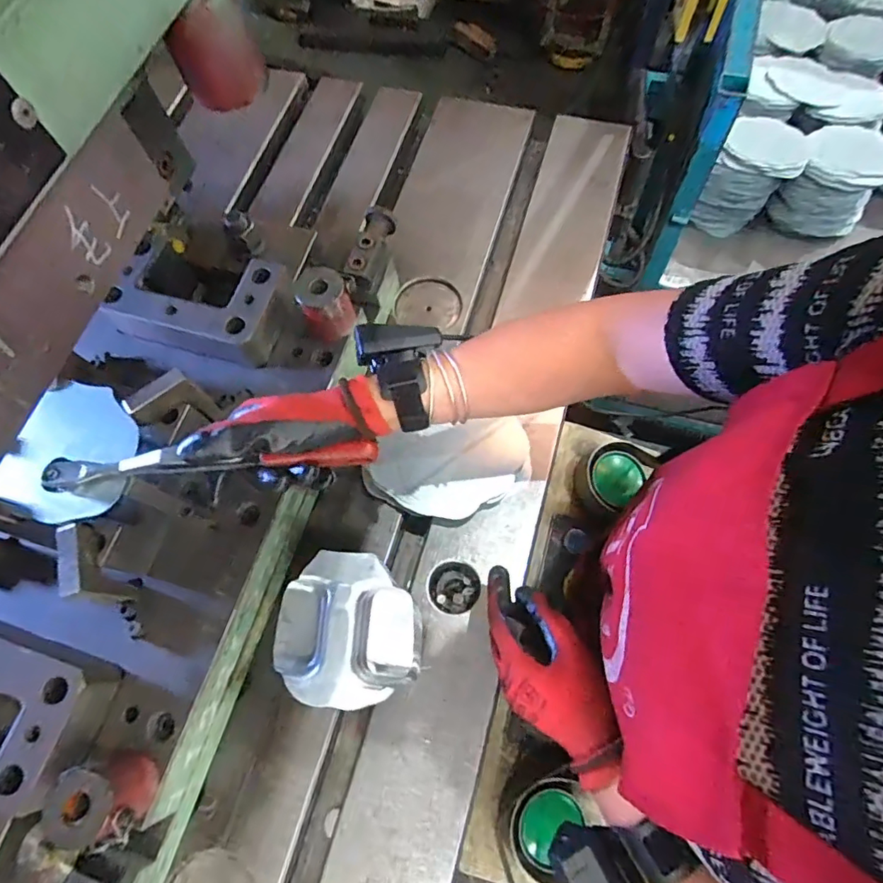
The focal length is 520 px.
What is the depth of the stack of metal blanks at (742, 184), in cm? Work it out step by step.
Opposite edges: (778, 119), (721, 238)
Physical span ≈ 25.9 cm
Span in the image = √((778 - 721)² + (238 - 119)²) = 132 px
Distance from the camera = focal length × physical span / span in the image = 520 × 25.9 / 132 = 102.0 cm
